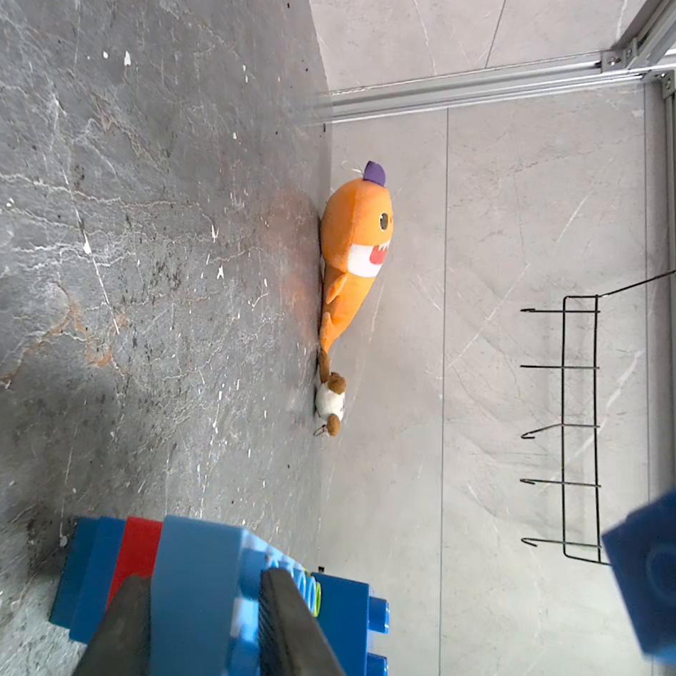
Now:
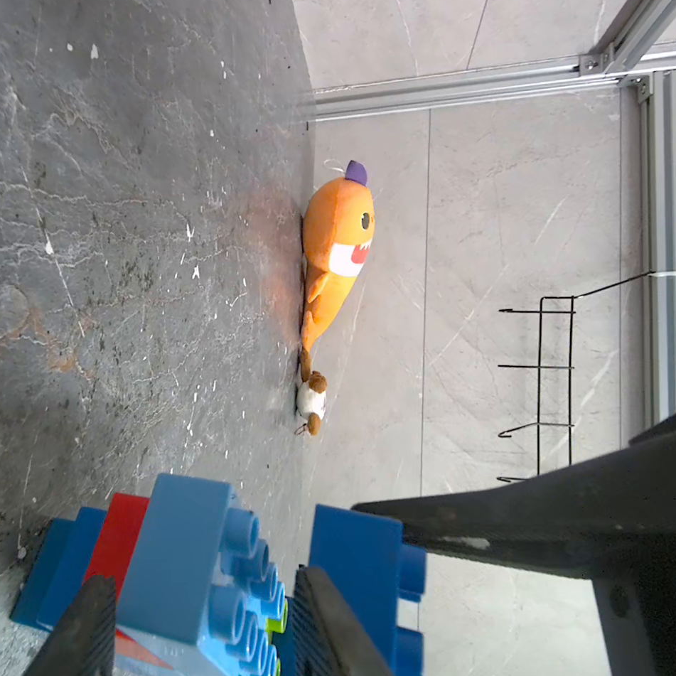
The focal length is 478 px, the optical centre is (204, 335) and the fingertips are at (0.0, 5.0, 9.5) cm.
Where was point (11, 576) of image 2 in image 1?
[53, 563]
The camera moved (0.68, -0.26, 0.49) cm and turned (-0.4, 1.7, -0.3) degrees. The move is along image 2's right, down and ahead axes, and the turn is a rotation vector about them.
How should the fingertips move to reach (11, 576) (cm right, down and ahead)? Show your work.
Same point in image 1: (53, 563)
Lens distortion: small
Corrected for the turn = (53, 563) rotated by (0.4, -1.7, 0.3) degrees = (37, 560)
Disparity in x = 37 − 11 = 26 px
Pixels from centre = 37 − 204 = -167 px
Depth = (focal length × move right − pixels from centre × move ahead) ÷ disparity = (478 × 0.68 − (-167) × 0.49) ÷ 26 = (325.04 − (-81.83)) ÷ 26 = 406.87 ÷ 26 = 15.6 cm
Right of the camera ≈ -6.4 cm
Down from the camera ≈ 7.4 cm
Offset = (right, down, depth) − fingertips = (-6.4, 7.4, 15.6) − (0.0, 5.0, 9.5) = (-6.4, 2.4, 6.1) cm
Is that point where the fingertips would close? no
